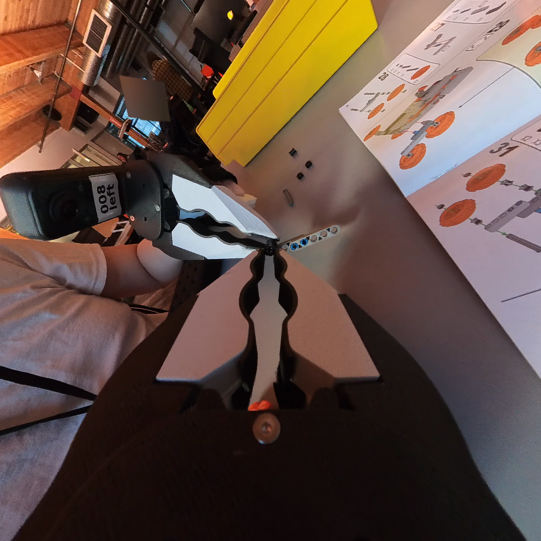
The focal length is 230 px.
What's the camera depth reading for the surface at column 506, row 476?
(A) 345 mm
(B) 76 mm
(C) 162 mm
(B) 76 mm
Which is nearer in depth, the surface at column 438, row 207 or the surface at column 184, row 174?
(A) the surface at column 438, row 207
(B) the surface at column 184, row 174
(A) the surface at column 438, row 207
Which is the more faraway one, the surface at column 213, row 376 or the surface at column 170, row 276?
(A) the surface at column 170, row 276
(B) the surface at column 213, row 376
(A) the surface at column 170, row 276
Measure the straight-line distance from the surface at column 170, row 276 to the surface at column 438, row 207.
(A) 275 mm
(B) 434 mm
(B) 434 mm
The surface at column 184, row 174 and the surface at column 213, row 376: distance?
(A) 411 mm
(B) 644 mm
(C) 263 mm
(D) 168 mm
(D) 168 mm
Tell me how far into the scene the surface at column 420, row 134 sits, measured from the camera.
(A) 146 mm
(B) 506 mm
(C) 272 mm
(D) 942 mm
(A) 146 mm
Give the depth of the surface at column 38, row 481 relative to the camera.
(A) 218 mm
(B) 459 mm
(A) 218 mm
